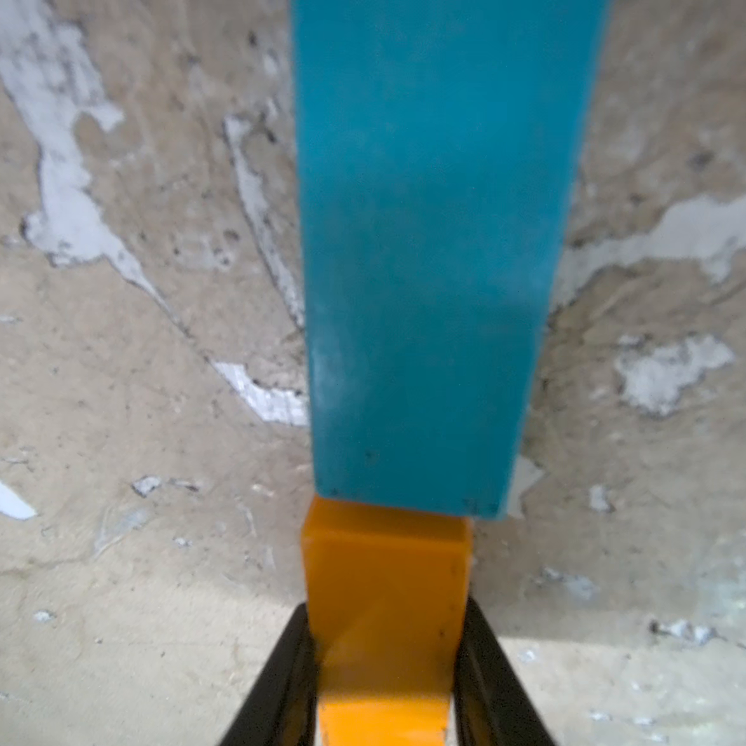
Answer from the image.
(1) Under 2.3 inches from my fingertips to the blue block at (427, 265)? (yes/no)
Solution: No
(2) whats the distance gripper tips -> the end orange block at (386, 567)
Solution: 0.031 metres
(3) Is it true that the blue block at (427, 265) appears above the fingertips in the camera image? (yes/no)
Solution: Yes
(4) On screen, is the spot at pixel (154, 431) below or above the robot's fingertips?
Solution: Above
